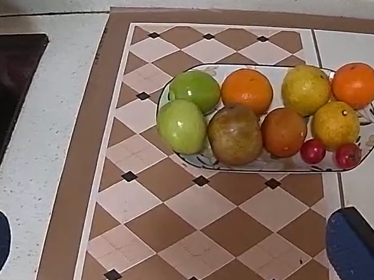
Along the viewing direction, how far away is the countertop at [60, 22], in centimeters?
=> Approx. 63 centimeters
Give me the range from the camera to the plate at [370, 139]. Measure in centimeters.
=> Approx. 42 centimeters
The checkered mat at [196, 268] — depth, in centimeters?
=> Approx. 37 centimeters
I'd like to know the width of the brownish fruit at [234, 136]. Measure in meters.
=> Approx. 0.06 meters
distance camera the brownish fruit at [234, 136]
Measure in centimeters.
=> Approx. 40 centimeters
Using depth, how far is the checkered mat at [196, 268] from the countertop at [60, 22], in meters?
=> Approx. 0.45 meters
